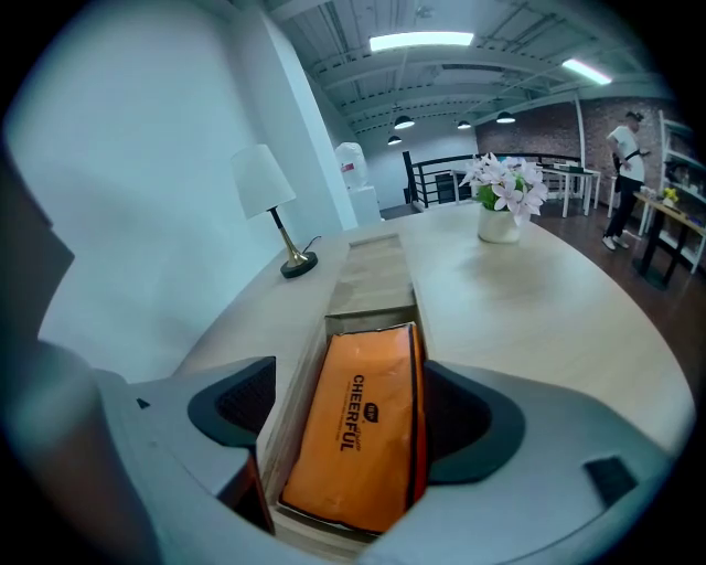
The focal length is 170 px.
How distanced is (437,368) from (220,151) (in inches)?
35.63

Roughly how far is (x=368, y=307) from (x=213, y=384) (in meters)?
0.163

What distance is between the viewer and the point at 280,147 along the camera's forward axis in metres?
0.787

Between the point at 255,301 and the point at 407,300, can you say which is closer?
the point at 407,300

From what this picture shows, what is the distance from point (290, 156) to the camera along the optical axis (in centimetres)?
81.8

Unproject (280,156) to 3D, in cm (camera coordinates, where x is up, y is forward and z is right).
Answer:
(75.2, 81.7, -42.5)

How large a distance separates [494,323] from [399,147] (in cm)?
591.1

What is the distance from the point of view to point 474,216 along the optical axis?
0.471 metres

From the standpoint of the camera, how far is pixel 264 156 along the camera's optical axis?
13.24 inches

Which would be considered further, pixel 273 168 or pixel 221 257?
pixel 221 257

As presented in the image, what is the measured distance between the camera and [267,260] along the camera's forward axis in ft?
2.343

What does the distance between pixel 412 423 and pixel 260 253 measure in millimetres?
776

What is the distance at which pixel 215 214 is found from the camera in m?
0.476

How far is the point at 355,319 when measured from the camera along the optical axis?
0.192 metres

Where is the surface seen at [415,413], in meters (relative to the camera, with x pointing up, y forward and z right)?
(-0.084, 0.087, 0.041)

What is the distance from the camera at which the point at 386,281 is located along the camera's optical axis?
21.8 cm

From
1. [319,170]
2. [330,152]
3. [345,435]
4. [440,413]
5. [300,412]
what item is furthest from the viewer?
[330,152]

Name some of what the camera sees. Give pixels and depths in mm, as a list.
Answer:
- pack (360, 425): 86 mm
